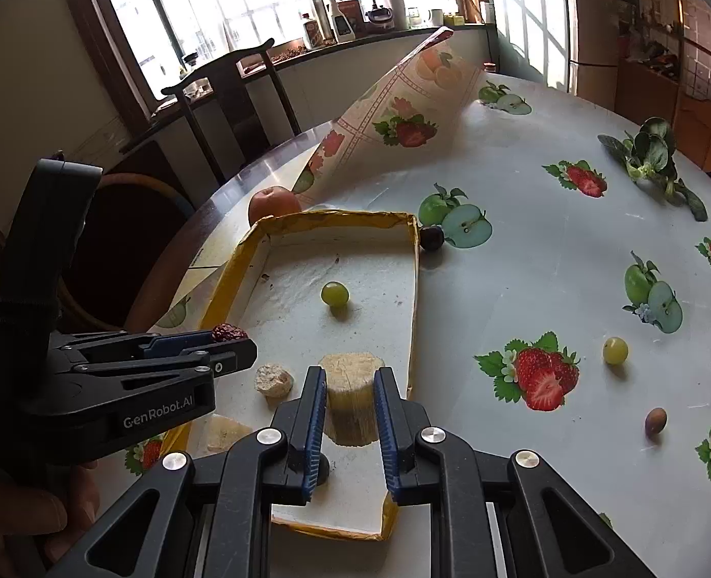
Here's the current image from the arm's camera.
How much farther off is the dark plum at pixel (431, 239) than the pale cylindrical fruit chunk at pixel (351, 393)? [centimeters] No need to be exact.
approx. 21 centimetres
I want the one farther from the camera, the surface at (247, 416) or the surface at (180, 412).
the surface at (247, 416)
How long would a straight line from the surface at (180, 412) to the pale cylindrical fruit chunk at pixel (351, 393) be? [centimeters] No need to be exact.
approx. 7 centimetres
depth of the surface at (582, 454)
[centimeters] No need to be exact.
approx. 17 centimetres
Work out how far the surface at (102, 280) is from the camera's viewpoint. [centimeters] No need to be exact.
approx. 114 centimetres
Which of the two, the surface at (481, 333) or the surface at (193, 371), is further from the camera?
the surface at (481, 333)
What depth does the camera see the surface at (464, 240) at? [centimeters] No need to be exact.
approx. 33 centimetres
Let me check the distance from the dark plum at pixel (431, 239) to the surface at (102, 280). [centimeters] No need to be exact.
approx. 152 centimetres
